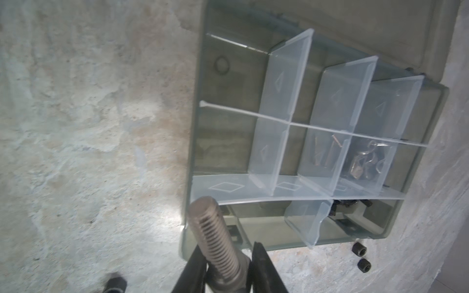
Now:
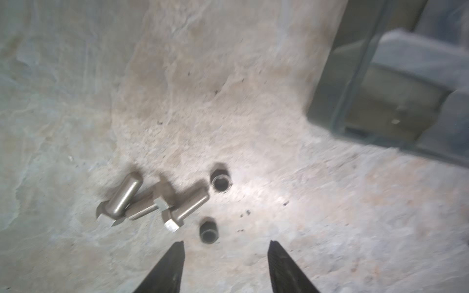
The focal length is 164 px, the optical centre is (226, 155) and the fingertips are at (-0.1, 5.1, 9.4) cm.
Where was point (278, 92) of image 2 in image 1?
[153, 209]
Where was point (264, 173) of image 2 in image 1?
[160, 268]
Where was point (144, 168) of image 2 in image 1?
out of view
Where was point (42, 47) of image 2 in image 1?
out of view
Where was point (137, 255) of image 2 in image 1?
out of view
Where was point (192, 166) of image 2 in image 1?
[82, 283]
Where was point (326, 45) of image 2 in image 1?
[185, 169]
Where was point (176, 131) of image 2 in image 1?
[57, 261]
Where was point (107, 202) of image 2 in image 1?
out of view
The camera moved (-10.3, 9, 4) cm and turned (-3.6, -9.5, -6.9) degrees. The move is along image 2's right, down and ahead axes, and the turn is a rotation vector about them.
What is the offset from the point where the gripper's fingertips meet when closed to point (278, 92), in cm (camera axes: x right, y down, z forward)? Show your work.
In image 1: (153, 209)
Lens distortion: small
Corrected for the turn = (153, 209) rotated by (3.6, 9.5, 6.9) degrees = (180, 188)
Disparity in x = 180 - 278 = -98 px
Pixels from centre = 180 - 226 = -46 px
Depth = (focal length * move right - pixels from centre * move ahead) / disparity = (164 * (-10.3) - (-46) * 4) / (-98) = (-1689.2 - (-184)) / (-98) = -1505.2 / (-98) = 15.4 cm
Right of the camera ~ 4.9 cm
Down from the camera ~ -5.5 cm
Offset = (right, down, depth) - fingertips = (4.9, -5.5, 15.4) - (-0.1, 5.1, 9.4) = (5.0, -10.6, 6.0) cm
Between the fingers? no
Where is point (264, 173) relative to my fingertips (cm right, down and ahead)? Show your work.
In image 1: (160, 268)
Lens distortion: small
Corrected for the turn = (160, 268) rotated by (3.6, 9.5, 6.9) degrees = (181, 242)
Disparity in x = 181 - 264 = -83 px
Pixels from centre = 181 - 226 = -45 px
Depth = (focal length * move right - pixels from centre * move ahead) / disparity = (164 * (-10.3) - (-45) * 4) / (-83) = (-1689.2 - (-180)) / (-83) = -1509.2 / (-83) = 18.2 cm
Right of the camera ~ 4.3 cm
Down from the camera ~ 1.8 cm
Offset = (right, down, depth) - fingertips = (4.3, 1.8, 18.2) - (-0.1, 5.1, 9.4) = (4.4, -3.3, 8.8) cm
Between the fingers? no
